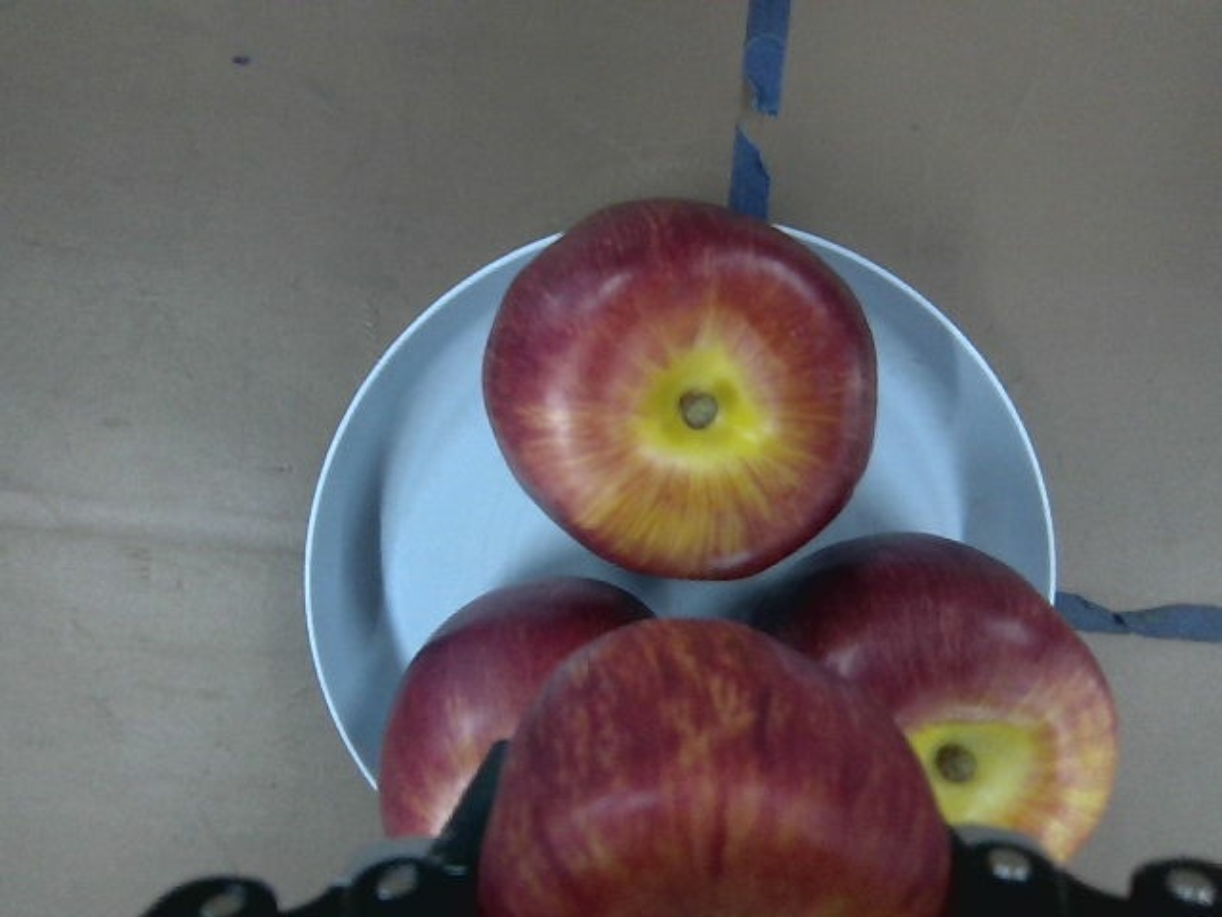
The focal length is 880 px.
How wide is the apple at (x=680, y=373) where the fingers would close on it? Tell me briefly.
7.6 cm or so.
